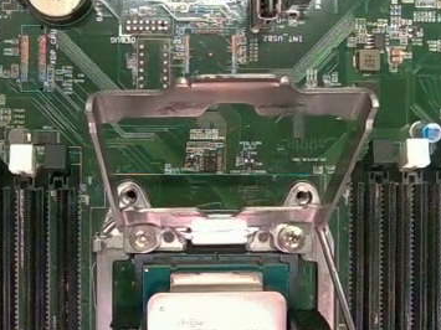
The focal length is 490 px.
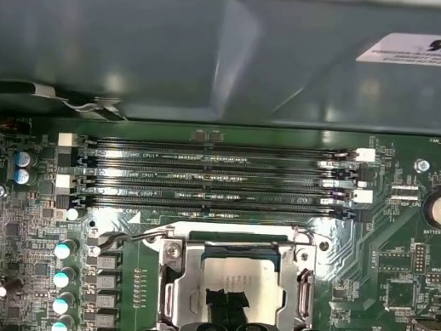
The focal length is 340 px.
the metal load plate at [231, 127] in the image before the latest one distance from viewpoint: 6 in
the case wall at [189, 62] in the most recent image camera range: 4 in
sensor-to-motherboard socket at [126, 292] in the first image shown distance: 6 in
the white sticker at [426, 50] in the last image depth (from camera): 3 in
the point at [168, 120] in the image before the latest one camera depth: 6 in
